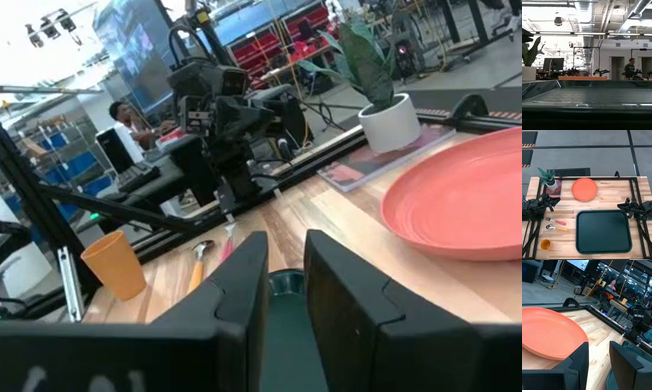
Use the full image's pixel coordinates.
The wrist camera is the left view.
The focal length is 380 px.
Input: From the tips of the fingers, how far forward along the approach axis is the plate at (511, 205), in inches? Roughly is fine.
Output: approx. 11 inches
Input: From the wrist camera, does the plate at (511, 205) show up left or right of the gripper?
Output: right
